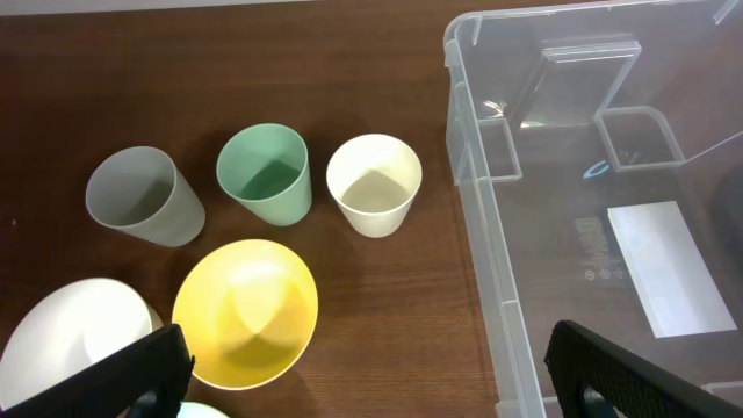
As the wrist camera sees it, which direction, right or left, takes the gripper away from contact with the grey plastic cup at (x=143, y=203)? Return JSON.
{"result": "right"}
For someone facing the lens head-on, which arm, right or left, would have to reach across their body to touch the grey plastic cup? Return JSON.
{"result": "left"}
